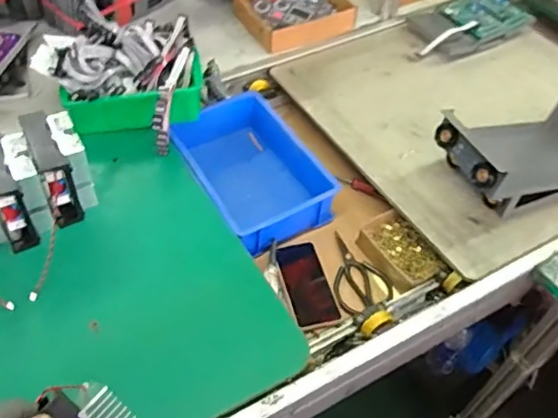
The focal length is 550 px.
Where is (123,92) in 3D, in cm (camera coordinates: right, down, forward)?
(-26.7, -20.0, 93.1)

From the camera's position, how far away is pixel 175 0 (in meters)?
1.274

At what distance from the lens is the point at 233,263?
0.820 m

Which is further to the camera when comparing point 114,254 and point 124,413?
point 114,254

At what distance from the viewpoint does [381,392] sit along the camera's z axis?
1413mm

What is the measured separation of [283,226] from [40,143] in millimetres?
389

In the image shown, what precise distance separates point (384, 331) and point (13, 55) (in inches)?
33.27

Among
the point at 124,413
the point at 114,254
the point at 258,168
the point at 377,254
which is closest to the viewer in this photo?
the point at 124,413

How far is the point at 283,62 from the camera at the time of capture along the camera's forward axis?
1.130 m

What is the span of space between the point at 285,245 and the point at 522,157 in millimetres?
447

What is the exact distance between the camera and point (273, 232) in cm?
89.5

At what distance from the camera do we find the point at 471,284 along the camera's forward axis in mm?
809

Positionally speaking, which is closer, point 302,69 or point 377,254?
point 377,254

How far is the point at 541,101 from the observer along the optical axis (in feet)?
3.461

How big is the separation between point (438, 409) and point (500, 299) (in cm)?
62.8

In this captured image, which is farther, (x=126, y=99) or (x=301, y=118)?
(x=301, y=118)

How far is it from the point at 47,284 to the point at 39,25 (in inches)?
24.78

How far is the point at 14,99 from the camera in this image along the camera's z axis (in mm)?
1020

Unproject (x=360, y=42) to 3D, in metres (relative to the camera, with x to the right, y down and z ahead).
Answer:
(0.172, -0.356, 1.182)

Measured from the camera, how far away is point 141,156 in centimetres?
94.0

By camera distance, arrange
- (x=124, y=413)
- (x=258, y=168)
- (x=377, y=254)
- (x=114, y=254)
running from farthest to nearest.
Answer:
(x=258, y=168)
(x=377, y=254)
(x=114, y=254)
(x=124, y=413)

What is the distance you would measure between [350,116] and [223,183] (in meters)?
0.278

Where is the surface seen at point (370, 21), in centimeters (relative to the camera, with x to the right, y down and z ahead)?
(20.4, -42.0, 124.3)
